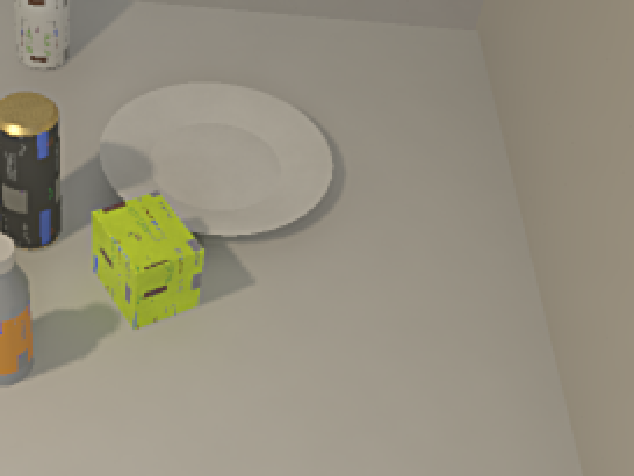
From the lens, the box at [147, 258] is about 838 millimeters away.
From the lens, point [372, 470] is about 813 millimeters away.
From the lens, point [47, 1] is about 1040 millimeters away.
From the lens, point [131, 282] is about 840 millimeters away.
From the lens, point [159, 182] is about 997 millimeters away.
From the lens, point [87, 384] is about 825 millimeters away.
